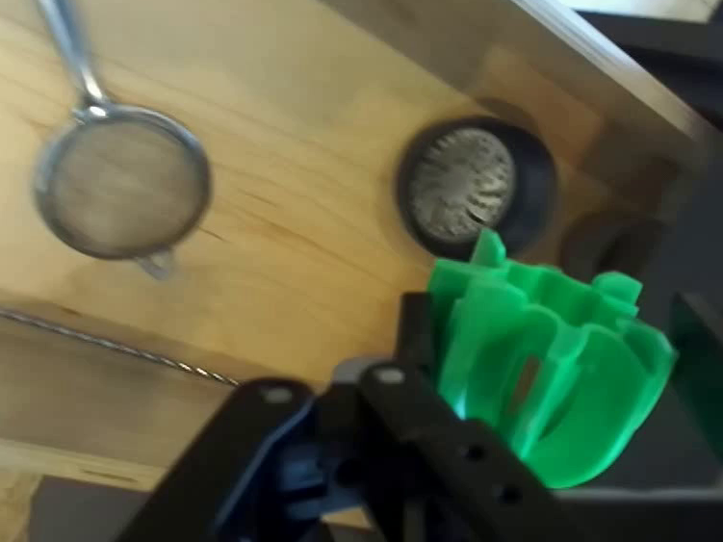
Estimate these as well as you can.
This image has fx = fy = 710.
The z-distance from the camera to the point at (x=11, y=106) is 315 mm.
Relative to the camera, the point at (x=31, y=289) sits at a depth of 349 mm.
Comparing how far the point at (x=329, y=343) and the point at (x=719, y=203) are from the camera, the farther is the point at (x=329, y=343).
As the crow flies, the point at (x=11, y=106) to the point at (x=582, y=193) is 324 mm.
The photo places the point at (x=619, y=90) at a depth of 338 mm.
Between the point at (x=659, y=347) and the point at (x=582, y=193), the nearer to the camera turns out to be the point at (x=659, y=347).
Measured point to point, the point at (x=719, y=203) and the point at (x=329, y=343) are 227 mm apart.
